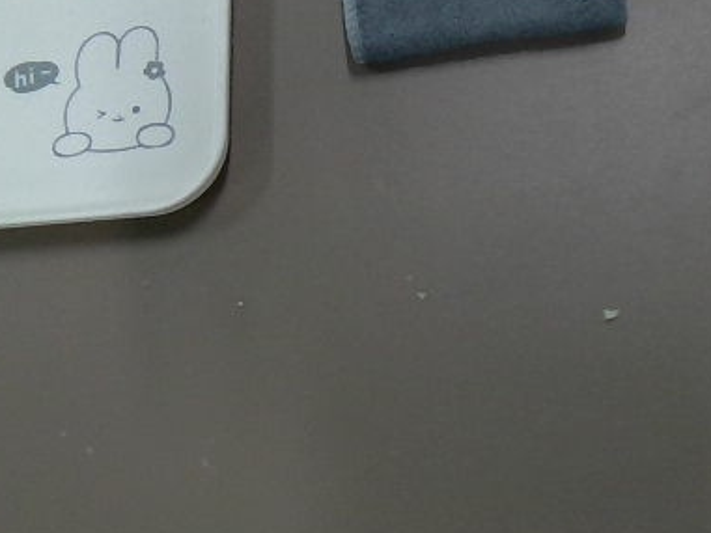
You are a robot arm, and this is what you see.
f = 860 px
Tell me: the point at column 6, row 90 or the point at column 611, row 286, which is nearer the camera?
Options: the point at column 6, row 90 | the point at column 611, row 286
the point at column 611, row 286
Next, the distance between the point at column 383, row 407 and the point at column 43, row 453.
Options: 0.099 meters | 0.226 meters | 0.150 meters | 0.342 meters
0.150 meters
Let me know the depth of the point at column 525, row 198.
Options: 0.746 meters | 0.359 meters
0.359 meters
Looking at this photo, what's the depth of the point at column 84, row 81?
Options: 0.422 meters | 0.710 meters
0.422 meters
Compute the depth of the point at column 383, row 407 in camera coordinates.
Options: 0.034 meters | 0.350 meters | 0.161 meters | 0.074 meters
0.350 meters
Find the depth of the point at column 43, row 453.
Options: 0.703 meters | 0.381 meters | 0.112 meters | 0.206 meters
0.381 meters
What's the straight distance from the point at column 51, row 438 over to the point at column 525, row 198?
Options: 0.321 meters | 0.228 meters | 0.162 meters | 0.115 meters
0.228 meters
